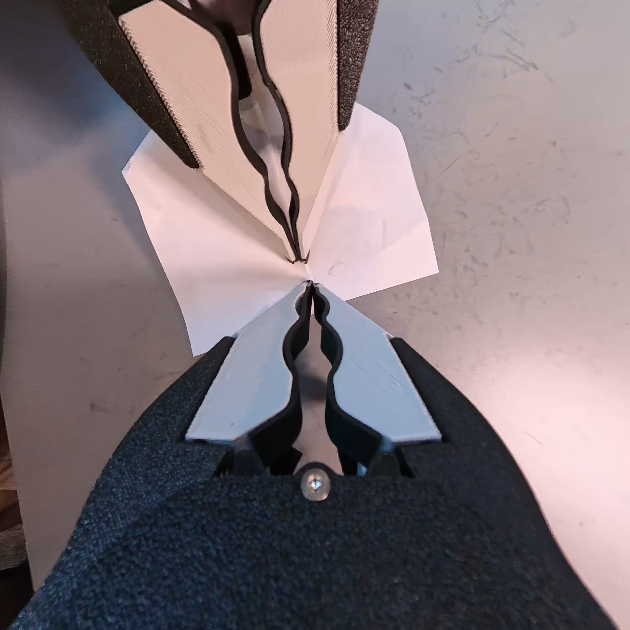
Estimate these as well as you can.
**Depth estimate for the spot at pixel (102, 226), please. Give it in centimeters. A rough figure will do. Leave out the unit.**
15

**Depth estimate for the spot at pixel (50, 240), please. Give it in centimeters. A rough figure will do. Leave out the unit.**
15

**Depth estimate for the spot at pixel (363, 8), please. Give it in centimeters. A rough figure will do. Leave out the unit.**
8

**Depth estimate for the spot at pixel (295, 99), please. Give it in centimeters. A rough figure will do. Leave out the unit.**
9

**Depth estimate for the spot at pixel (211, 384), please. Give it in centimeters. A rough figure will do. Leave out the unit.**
8

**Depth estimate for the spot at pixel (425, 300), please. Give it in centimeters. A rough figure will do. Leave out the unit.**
16

